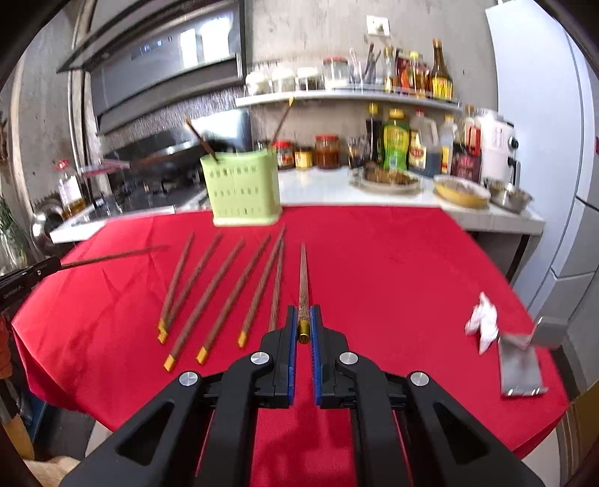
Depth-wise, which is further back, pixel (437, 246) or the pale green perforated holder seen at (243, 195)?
the pale green perforated holder seen at (243, 195)
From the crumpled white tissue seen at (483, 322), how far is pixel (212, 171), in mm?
about 475 mm
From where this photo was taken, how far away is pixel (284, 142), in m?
about 0.783 m
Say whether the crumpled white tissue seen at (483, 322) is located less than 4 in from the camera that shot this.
nope
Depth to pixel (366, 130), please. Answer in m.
about 0.772 m
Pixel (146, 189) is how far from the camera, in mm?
about 705 mm
